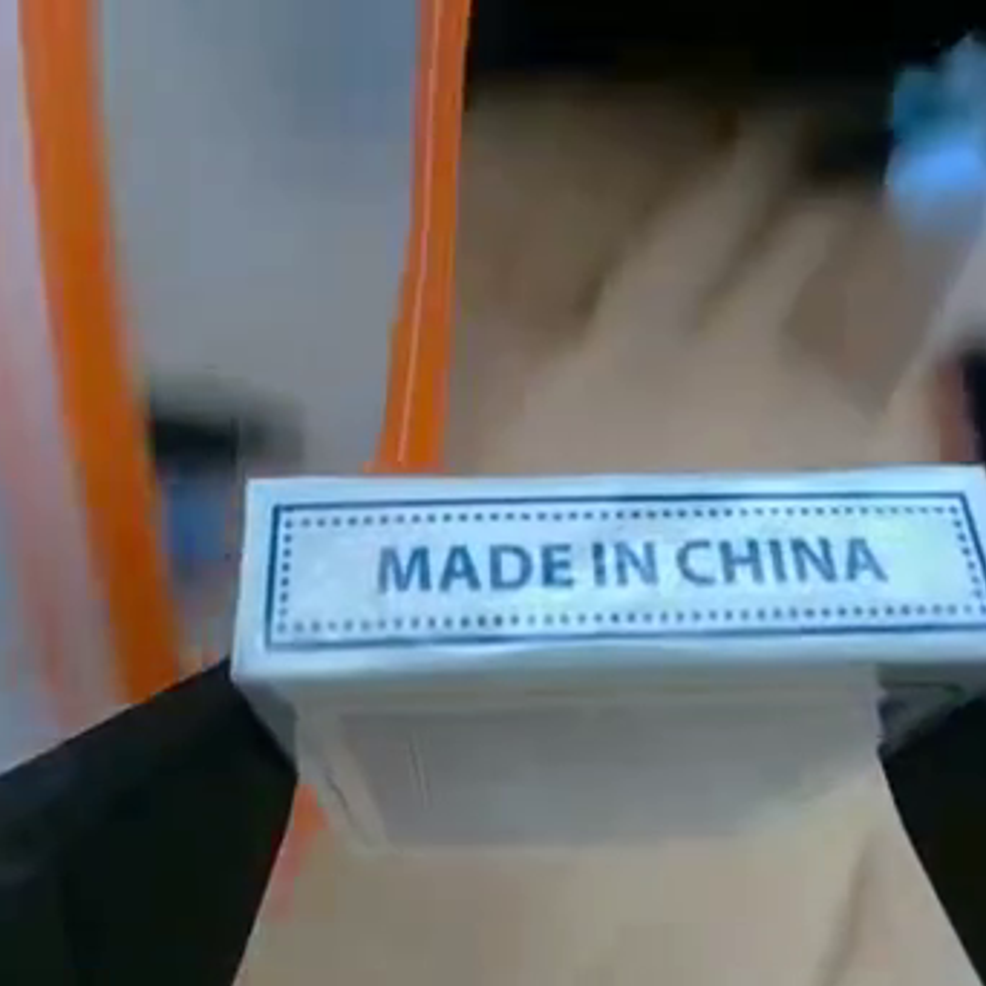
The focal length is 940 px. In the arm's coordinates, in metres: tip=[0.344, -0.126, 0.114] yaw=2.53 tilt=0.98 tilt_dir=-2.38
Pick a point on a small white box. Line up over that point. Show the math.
Small white box: at (624, 650)
Going straight down, the gripper lands at: (573, 691)
Error right in the picture ≈ -0.009 m, after correcting for the viewing angle (in raw pixels, the point is right of the landing spot)
Error up in the picture ≈ -0.012 m, after correcting for the viewing angle (in raw pixels, the point is above the landing spot)
Picture right, in the arm's axes = (cos(yaw), sin(yaw)) = (cos(2.53), sin(2.53)) = (-0.819, 0.574)
Picture up, in the arm's axes = (-sin(yaw), cos(yaw)) = (-0.574, -0.819)
Move = error right × picture right + error up × picture up = -0.009 × (-0.819, 0.574) + (-0.012) × (-0.574, -0.819) = (0.014, 0.005) m
Goal = tip + move = (0.344, -0.126) + (0.014, 0.005) = (0.358, -0.121) m
Distance to move = √(0.014² + 0.005²) = 0.015 m
Lined up already (within 0.02 m)? 0.015 < 0.02, so yes
